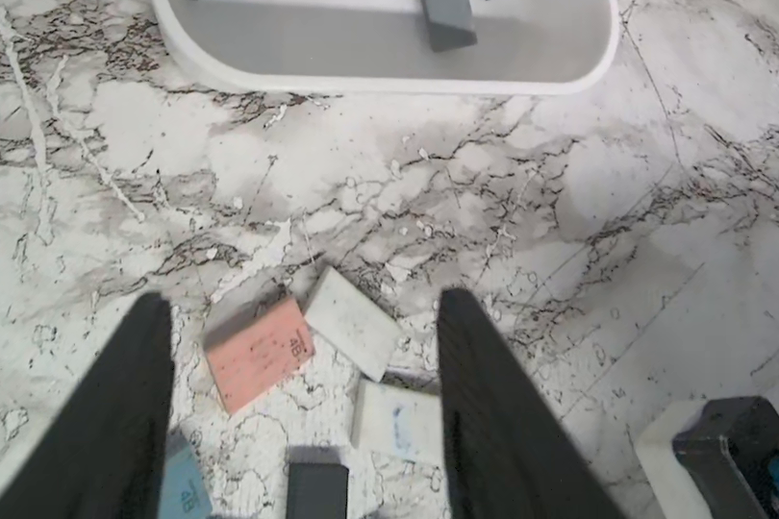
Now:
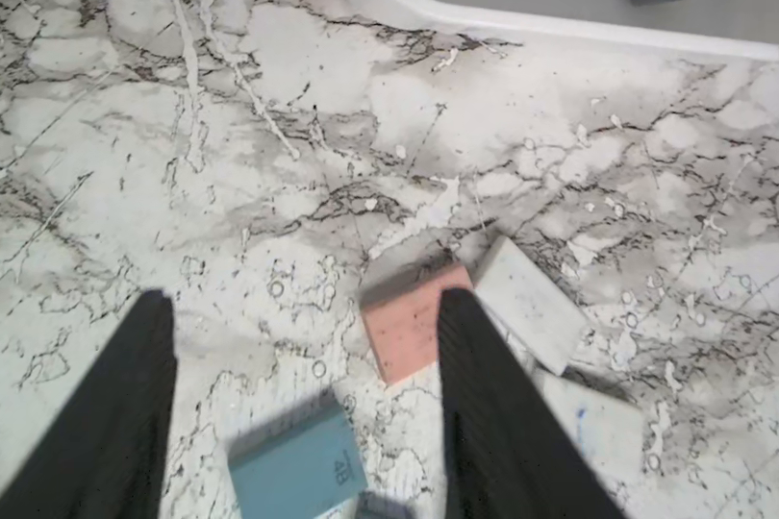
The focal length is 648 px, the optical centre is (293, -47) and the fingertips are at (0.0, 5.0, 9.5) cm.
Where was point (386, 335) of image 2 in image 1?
[225, 371]
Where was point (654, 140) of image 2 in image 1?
[455, 167]
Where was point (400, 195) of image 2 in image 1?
[238, 242]
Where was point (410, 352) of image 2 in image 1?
[247, 381]
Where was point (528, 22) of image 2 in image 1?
[340, 82]
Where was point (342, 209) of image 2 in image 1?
[186, 261]
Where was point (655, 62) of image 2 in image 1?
[454, 100]
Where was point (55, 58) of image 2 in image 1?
out of view
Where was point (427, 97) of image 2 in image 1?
[260, 151]
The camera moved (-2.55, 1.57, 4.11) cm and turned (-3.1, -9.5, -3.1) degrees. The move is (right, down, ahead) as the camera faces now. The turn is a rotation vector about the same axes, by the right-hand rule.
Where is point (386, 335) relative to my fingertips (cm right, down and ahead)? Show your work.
Same point in image 1: (225, 371)
Lens distortion: small
Corrected for the turn = (225, 371) rotated by (3.1, 9.5, 3.1) degrees = (312, 319)
Shift in x = 312 - 386 = -74 px
Pixels from centre = 312 - 293 = 19 px
Depth = (focal length × move right - pixels from centre × move ahead) / shift = (648 × (-2.55) - 19 × 4.11) / (-74) = (-1652.4 - 78.09) / (-74) = -1730.49 / (-74) = 23.4 cm
Right of the camera ≈ 3.3 cm
Down from the camera ≈ 13.0 cm
From the fingertips = (right, down, depth) - fingertips = (3.3, 13.0, 23.4) - (0.0, 5.0, 9.5) = (3.3, 8.0, 13.9) cm
Between the fingers? no
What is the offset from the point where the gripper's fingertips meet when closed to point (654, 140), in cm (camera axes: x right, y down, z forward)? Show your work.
Same point in image 1: (455, 167)
Lens distortion: small
Corrected for the turn = (455, 167) rotated by (3.1, 9.5, 3.1) degrees = (560, 151)
Shift in x = 560 - 654 = -94 px
Pixels from centre = 560 - 293 = 267 px
Depth = (focal length × move right - pixels from centre × move ahead) / shift = (648 × (-2.55) - 267 × 4.11) / (-94) = (-1652.4 - 1097.37) / (-94) = -2749.77 / (-94) = 29.3 cm
Right of the camera ≈ 16.3 cm
Down from the camera ≈ 7.9 cm
From the fingertips = (right, down, depth) - fingertips = (16.3, 7.9, 29.3) - (0.0, 5.0, 9.5) = (16.3, 2.9, 19.8) cm
Between the fingers? no
